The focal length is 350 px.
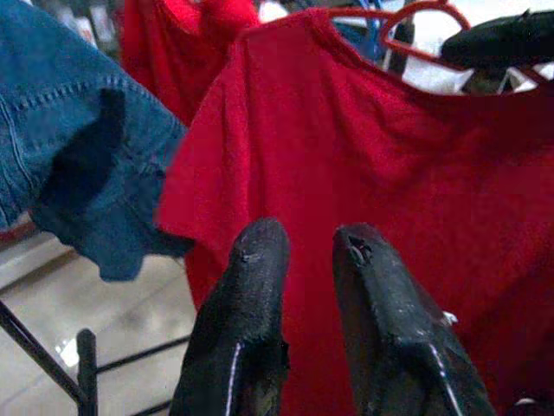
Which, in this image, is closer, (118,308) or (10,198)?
(10,198)

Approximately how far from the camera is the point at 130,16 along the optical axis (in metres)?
0.44

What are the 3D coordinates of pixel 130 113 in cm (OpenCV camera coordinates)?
(-14.2, -8.9, 33.3)

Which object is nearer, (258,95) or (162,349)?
(258,95)

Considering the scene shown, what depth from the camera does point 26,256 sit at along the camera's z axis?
0.99m

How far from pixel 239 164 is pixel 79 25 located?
881 mm

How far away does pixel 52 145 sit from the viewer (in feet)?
1.11

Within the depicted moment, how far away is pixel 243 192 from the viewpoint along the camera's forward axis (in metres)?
0.32

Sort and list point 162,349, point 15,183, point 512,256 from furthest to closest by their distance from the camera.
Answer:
point 162,349 > point 15,183 > point 512,256

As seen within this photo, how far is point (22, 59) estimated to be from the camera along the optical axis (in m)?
0.31

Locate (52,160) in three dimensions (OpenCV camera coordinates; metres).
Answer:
(-0.226, -0.046, 0.349)

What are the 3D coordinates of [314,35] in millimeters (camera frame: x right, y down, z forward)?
(28, -142, 290)

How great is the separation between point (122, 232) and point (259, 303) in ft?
1.39

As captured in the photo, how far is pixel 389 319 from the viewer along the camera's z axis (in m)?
0.06

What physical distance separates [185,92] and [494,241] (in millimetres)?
369

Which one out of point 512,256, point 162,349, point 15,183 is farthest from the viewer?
point 162,349

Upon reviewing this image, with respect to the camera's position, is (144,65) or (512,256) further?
(144,65)

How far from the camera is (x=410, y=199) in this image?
10.76 inches

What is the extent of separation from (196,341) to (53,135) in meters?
0.35

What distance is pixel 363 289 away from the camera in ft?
0.23

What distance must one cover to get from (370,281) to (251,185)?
25.9 centimetres

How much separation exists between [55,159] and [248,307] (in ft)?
1.31

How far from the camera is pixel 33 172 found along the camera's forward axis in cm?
34.3
